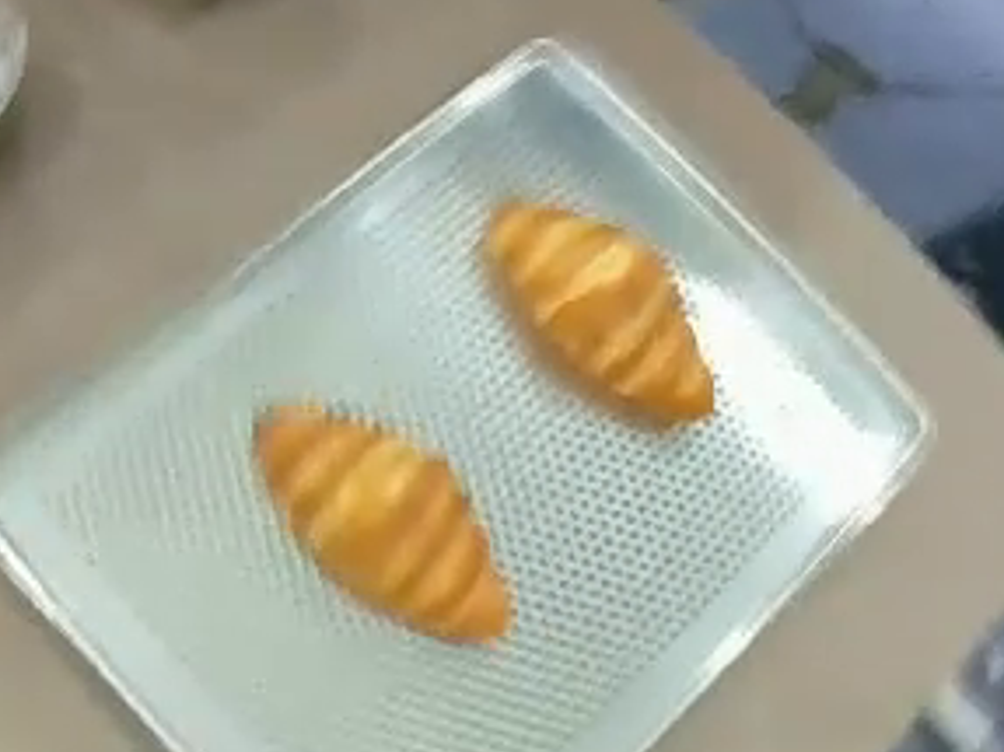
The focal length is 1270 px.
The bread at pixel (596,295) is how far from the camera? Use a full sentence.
The bread at pixel (596,295) appears at a camera distance of 60.1 cm.
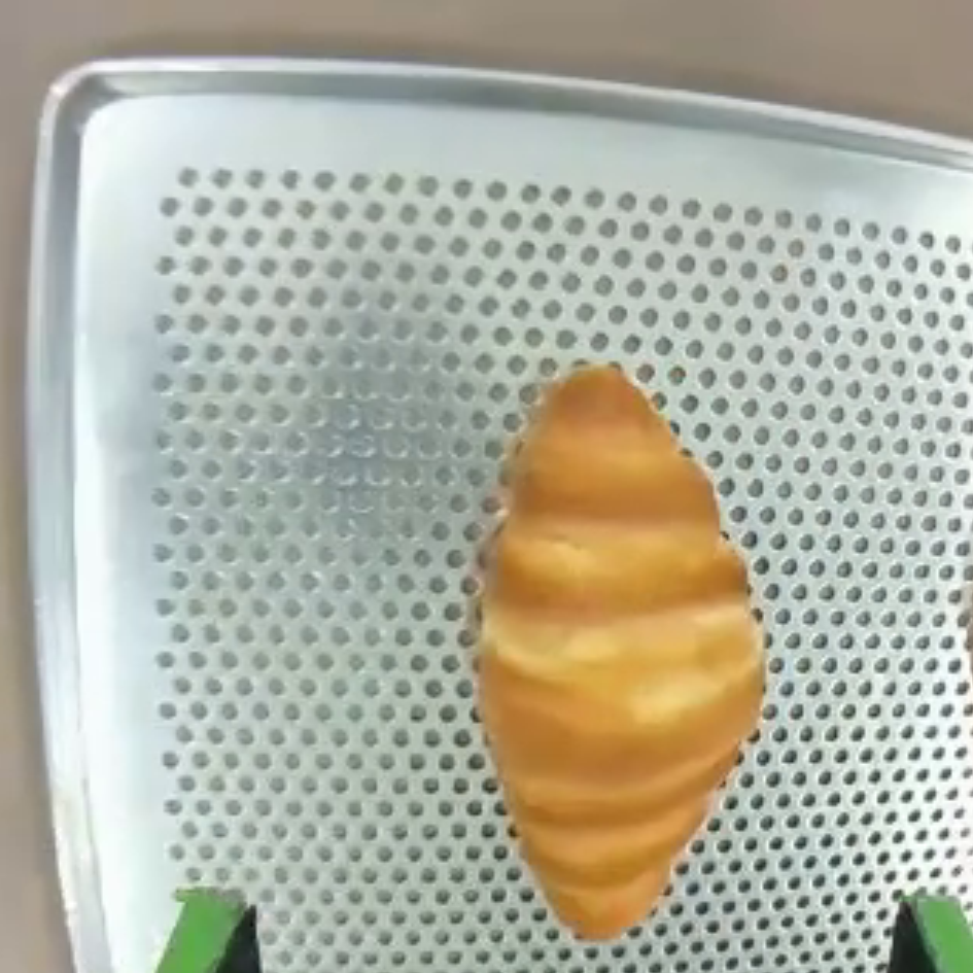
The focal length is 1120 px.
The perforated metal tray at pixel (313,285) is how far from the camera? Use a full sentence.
The perforated metal tray at pixel (313,285) appears at a camera distance of 25.3 cm.
